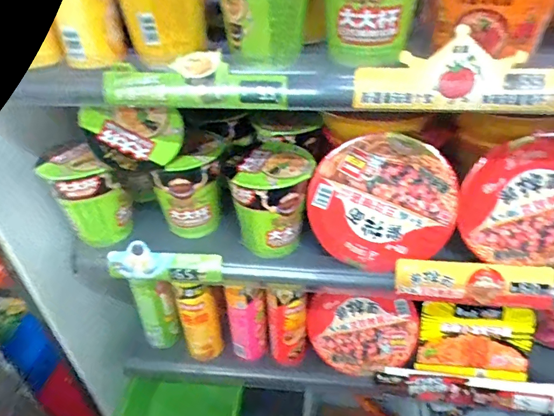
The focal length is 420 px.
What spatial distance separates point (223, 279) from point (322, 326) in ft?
0.780

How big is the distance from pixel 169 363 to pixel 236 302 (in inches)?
8.58

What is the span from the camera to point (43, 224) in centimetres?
68.2

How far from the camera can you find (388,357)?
2.395 ft

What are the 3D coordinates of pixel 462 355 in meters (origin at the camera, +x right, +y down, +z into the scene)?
(0.312, 0.248, 0.711)

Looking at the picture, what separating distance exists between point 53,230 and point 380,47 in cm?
57.5

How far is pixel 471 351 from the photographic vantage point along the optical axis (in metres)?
0.708

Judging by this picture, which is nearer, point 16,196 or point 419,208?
point 419,208

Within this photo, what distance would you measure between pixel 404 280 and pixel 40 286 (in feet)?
1.908

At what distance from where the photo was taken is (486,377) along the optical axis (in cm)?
70.7

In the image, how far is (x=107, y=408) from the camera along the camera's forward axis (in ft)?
2.646

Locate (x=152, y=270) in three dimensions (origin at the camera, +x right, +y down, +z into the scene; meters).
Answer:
(-0.183, 0.092, 0.619)

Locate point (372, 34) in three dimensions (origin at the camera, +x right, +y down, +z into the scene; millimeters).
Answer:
(94, -172, 417)

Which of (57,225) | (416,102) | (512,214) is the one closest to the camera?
(416,102)

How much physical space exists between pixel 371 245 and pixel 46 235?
0.518m

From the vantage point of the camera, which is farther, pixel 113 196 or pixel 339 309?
pixel 339 309

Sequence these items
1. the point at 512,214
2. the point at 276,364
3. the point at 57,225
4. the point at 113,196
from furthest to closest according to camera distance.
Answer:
the point at 276,364 > the point at 57,225 > the point at 113,196 > the point at 512,214

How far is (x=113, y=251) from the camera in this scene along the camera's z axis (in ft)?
2.021

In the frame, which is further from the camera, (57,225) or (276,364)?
(276,364)

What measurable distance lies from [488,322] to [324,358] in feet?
0.922

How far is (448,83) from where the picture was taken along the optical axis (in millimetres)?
413

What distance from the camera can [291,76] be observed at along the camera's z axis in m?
0.432

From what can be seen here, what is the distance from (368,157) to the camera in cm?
53.7
